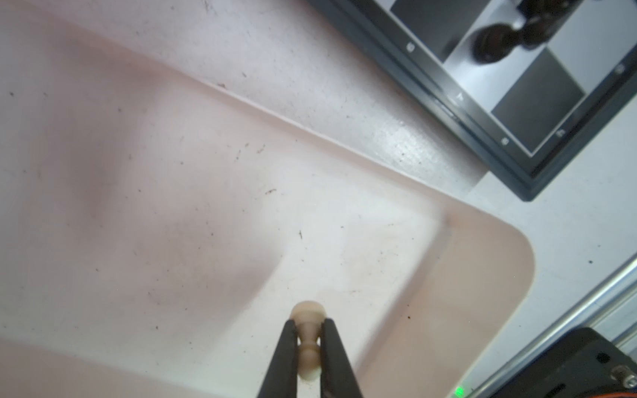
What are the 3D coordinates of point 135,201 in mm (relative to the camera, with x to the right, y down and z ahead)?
(-91, 1, 119)

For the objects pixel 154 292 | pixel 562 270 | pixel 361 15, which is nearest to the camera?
pixel 361 15

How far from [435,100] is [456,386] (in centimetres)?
12.0

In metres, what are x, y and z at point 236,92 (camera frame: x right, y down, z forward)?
(-0.037, -0.045, 0.110)

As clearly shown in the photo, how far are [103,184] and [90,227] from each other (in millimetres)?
24

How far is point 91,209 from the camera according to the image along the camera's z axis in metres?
0.119

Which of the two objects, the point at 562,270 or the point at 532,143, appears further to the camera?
the point at 562,270

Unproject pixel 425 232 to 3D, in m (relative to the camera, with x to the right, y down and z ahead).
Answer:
(0.057, 0.017, 0.139)

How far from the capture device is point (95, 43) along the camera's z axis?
0.320 ft

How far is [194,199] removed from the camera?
121 mm

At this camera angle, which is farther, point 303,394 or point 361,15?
point 303,394

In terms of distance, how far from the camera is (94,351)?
148 mm

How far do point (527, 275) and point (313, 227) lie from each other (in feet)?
0.300

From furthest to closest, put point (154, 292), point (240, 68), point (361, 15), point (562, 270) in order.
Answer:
point (562, 270) → point (154, 292) → point (240, 68) → point (361, 15)

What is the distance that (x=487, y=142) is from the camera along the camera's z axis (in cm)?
10.5

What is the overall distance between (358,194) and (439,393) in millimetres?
98

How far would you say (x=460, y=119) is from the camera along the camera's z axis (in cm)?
10.1

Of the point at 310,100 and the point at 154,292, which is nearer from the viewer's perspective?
the point at 310,100

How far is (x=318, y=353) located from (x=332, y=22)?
4.21 inches

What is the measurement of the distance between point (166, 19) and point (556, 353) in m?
0.287

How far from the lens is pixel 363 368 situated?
167mm

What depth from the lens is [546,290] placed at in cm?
16.2

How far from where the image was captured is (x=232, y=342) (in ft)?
0.500
